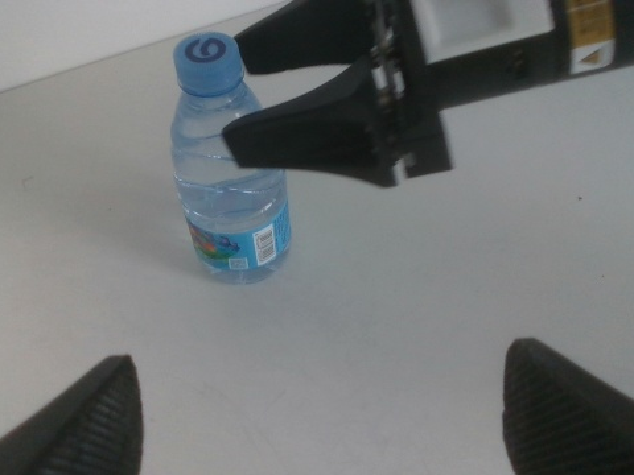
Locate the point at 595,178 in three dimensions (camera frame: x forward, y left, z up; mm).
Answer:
(441, -204, 43)

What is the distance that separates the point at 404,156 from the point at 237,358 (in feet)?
0.60

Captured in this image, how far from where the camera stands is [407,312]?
0.37 m

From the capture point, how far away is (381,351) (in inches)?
14.02

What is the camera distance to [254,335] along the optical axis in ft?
1.20

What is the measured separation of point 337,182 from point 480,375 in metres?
0.18

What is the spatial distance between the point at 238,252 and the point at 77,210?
0.502 ft

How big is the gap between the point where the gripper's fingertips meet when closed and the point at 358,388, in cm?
23.1

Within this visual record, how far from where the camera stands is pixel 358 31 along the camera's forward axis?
294 mm

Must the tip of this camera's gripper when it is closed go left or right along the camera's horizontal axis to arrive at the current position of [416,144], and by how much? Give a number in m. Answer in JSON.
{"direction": "right", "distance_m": 0.034}

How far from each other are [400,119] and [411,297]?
0.18 meters

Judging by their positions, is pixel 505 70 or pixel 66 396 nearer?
pixel 66 396

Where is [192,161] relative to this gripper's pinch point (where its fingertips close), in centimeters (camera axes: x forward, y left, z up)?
(18.8, 6.7, 6.8)

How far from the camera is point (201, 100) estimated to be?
28.5cm

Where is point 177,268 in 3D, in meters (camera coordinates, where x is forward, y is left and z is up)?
(0.401, 0.093, -0.021)

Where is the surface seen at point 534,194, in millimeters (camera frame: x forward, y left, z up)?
(434, -157, 31)

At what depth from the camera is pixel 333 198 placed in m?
0.44

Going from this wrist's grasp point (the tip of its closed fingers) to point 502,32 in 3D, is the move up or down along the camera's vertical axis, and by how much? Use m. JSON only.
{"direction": "up", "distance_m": 0.103}

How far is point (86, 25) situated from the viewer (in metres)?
0.52

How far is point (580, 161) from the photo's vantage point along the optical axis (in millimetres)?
453

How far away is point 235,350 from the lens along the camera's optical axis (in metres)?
0.36

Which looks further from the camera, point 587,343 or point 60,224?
point 60,224

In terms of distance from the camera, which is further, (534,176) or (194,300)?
(534,176)

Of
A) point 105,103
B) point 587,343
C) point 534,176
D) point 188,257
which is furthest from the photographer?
point 105,103

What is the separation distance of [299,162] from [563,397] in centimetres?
16.9

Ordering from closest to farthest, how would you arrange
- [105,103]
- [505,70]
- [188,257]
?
[505,70], [188,257], [105,103]

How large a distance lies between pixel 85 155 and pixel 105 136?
0.02 metres
